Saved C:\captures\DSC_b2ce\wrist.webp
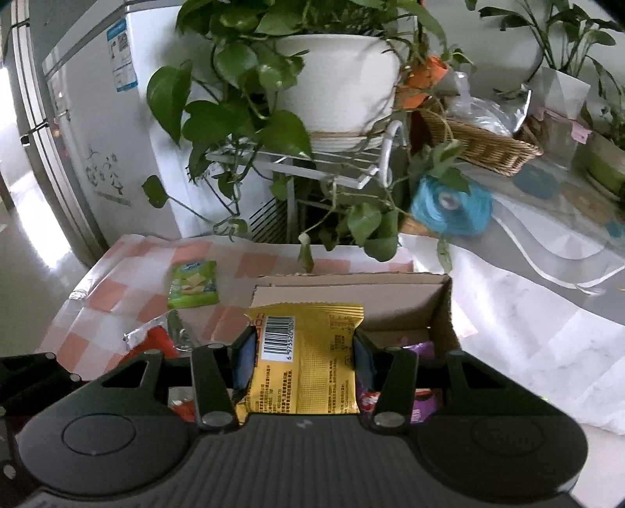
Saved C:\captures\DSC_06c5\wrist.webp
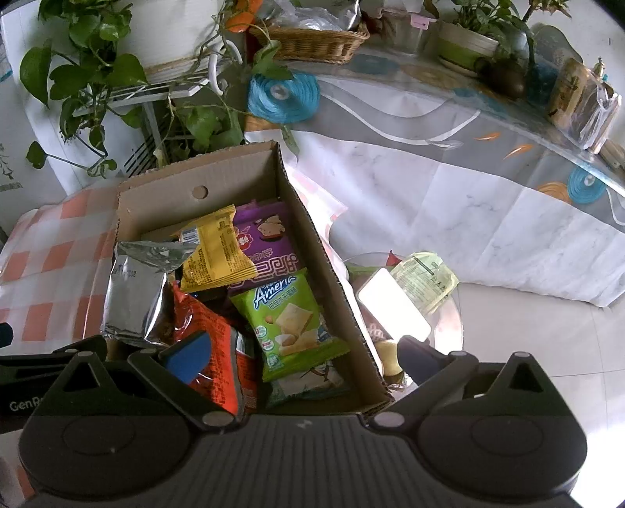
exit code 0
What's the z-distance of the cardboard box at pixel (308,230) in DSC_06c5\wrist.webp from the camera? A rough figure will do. 25 cm
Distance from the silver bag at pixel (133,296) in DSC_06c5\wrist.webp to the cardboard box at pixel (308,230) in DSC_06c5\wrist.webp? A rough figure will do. 15 cm
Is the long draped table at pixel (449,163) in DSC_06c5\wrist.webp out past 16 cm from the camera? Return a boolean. True
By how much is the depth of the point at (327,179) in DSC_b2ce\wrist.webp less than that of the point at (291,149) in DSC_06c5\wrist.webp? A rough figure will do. 14 cm
